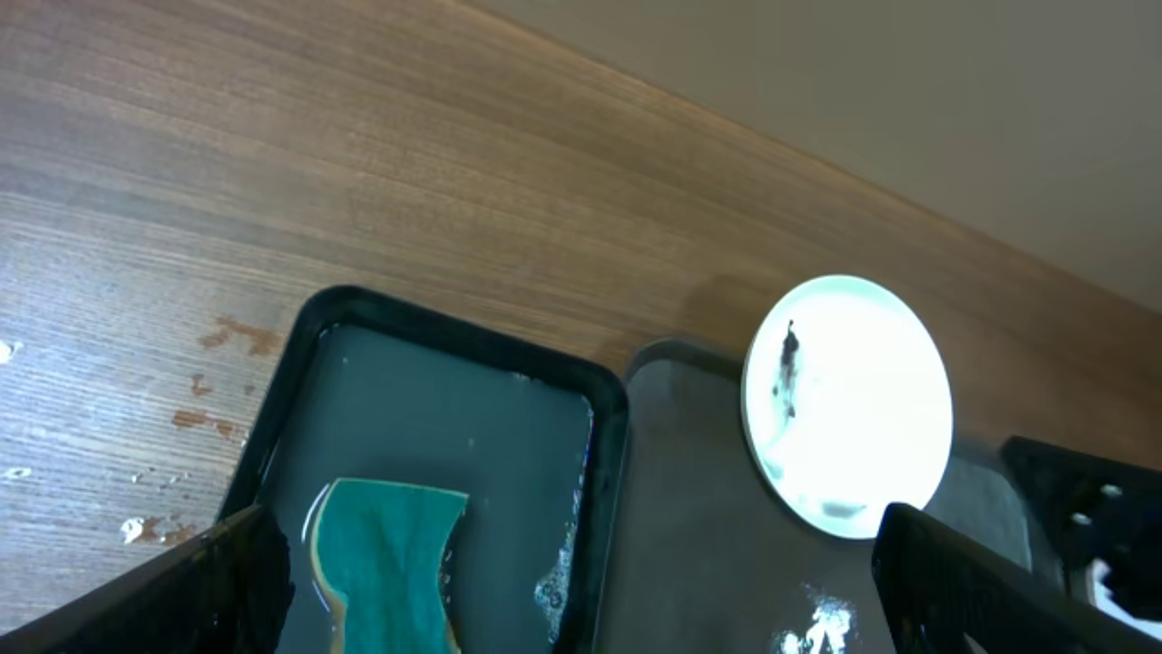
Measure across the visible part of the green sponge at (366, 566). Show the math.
Actual span ≈ 5.8 cm
Edges: (313, 564), (440, 571)
Span in the image = √((440 − 313)² + (571 − 564)²) = 127 px
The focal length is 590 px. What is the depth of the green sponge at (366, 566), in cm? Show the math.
Depth = focal length × actual span ÷ span in the image = 590 × 5.8 ÷ 127 = 26.9 cm
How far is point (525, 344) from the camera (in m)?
0.34
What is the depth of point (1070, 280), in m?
0.65
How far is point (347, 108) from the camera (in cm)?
39.2
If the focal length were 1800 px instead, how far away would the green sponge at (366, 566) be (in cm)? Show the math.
Depth = focal length × actual span ÷ span in the image = 1800 × 5.8 ÷ 127 = 82.2 cm
